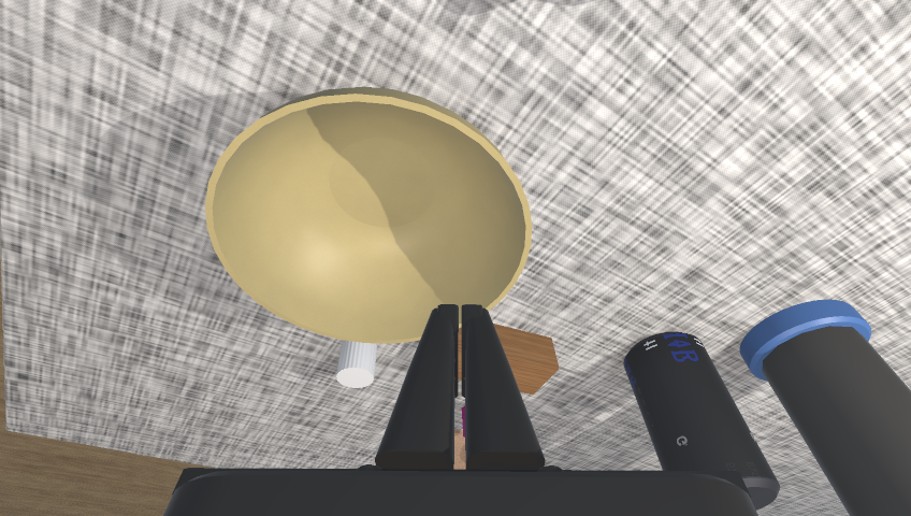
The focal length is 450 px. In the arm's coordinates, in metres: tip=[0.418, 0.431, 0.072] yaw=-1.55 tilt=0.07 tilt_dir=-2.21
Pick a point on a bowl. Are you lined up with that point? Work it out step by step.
Bowl: at (366, 214)
Spot straight below the gripper: (447, 128)
Error right in the picture ≈ -0.049 m
Error up in the picture ≈ -0.062 m
Picture right, in the arm's axes = (cos(yaw), sin(yaw)) = (cos(-1.55), sin(-1.55)) = (0.021, -1.000)
Picture up, in the arm's axes = (-sin(yaw), cos(yaw)) = (1.000, 0.021)
Move = error right × picture right + error up × picture up = -0.049 × (0.021, -1.000) + (-0.062) × (1.000, 0.021) = (-0.063, 0.048) m
Goal = tip + move = (0.418, 0.431) + (-0.063, 0.048) = (0.355, 0.479) m
Length of the move = √((-0.063)² + 0.048²) = 0.079 m
Lined up (within 0.02 m)? 0.079 ≥ 0.02, so no
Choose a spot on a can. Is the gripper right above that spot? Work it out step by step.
Can: at (694, 413)
Spot straight below the gripper: (447, 128)
Error right in the picture ≈ 0.168 m
Error up in the picture ≈ -0.194 m
Picture right, in the arm's axes = (cos(yaw), sin(yaw)) = (cos(-1.55), sin(-1.55)) = (0.021, -1.000)
Picture up, in the arm's axes = (-sin(yaw), cos(yaw)) = (1.000, 0.021)
Move = error right × picture right + error up × picture up = 0.168 × (0.021, -1.000) + (-0.194) × (1.000, 0.021) = (-0.190, -0.172) m
Goal = tip + move = (0.418, 0.431) + (-0.190, -0.172) = (0.228, 0.259) m
Length of the move = √((-0.190)² + (-0.172)²) = 0.256 m
Lined up (within 0.02 m)? 0.256 ≥ 0.02, so no
